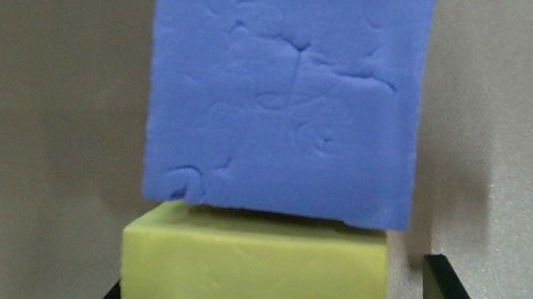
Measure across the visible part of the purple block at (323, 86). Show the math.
True size ~ 5.8 cm
Edge pixels: (153, 68), (418, 97)
Size in the image = sqrt((418 - 153)**2 + (97 - 68)**2) = 267 px
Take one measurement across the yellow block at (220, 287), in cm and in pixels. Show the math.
True size ~ 6.3 cm
Edge pixels: (122, 287), (385, 287)
Size in the image = 385 - 122 = 263 px
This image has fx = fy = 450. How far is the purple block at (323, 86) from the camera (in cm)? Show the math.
Distance from the camera = focal length * true size / size in the image = 450 * 5.8 / 267 = 9.8 cm
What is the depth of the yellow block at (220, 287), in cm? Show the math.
Distance from the camera = focal length * true size / size in the image = 450 * 6.3 / 263 = 10.8 cm
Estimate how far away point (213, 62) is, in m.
0.097
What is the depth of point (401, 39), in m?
0.093
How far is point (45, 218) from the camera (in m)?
0.167
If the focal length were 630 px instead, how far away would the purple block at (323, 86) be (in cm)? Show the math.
Distance from the camera = focal length * true size / size in the image = 630 * 5.8 / 267 = 13.7 cm
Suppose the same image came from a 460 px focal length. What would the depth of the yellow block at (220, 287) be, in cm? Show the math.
Distance from the camera = focal length * true size / size in the image = 460 * 6.3 / 263 = 11.0 cm
